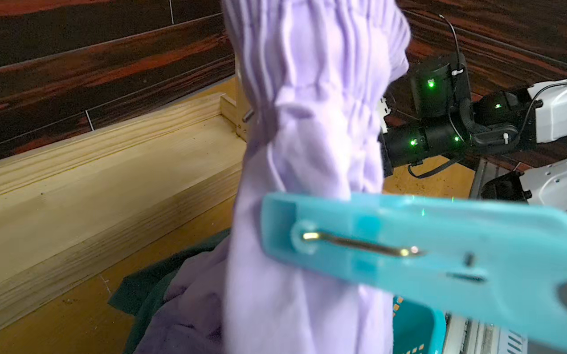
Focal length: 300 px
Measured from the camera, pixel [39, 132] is 59.7 cm away.
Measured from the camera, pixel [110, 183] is 55.4 cm away.
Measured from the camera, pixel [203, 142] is 65.4 cm away.
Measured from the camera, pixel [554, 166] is 38.3 cm away.
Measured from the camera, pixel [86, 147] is 56.8 cm away.
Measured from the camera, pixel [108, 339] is 38.8 cm away.
